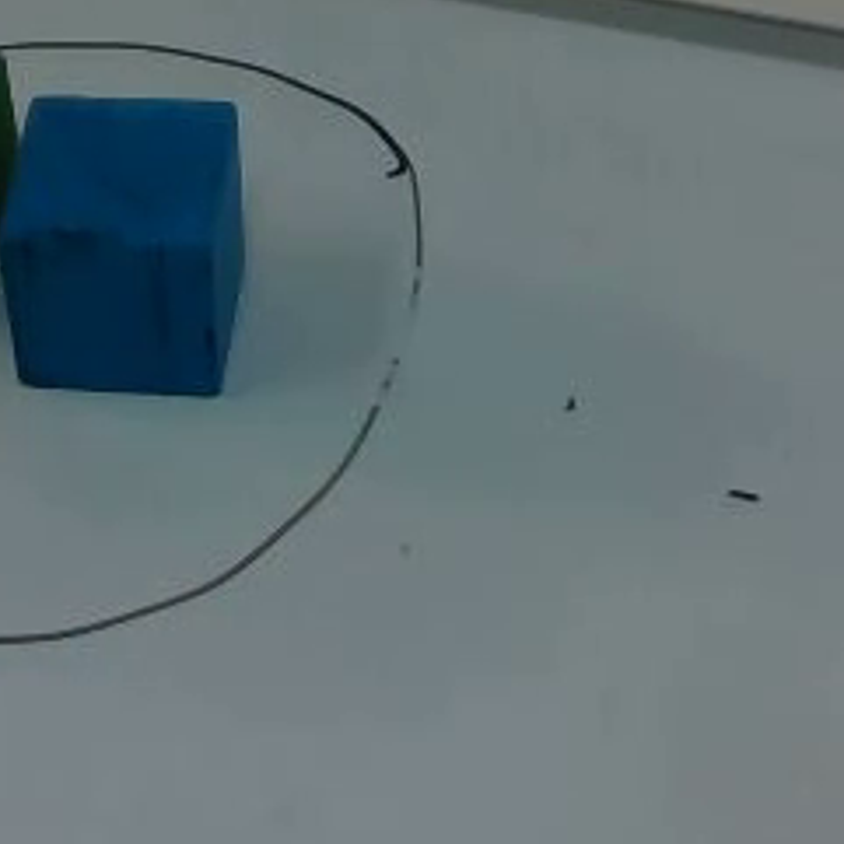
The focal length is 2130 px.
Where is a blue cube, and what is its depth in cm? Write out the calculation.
Pixel: (124, 211)
Opposite edges: (115, 392), (127, 98)
Span in pixels = √((127 - 115)² + (392 - 98)²) = 294 px
Actual span ≈ 6.7 cm
Depth = focal length · actual span / span in pixels = 2130 · 6.7 / 294 = 48.5 cm
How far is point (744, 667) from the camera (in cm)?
43.8
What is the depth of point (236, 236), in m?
0.494
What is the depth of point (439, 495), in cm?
47.3
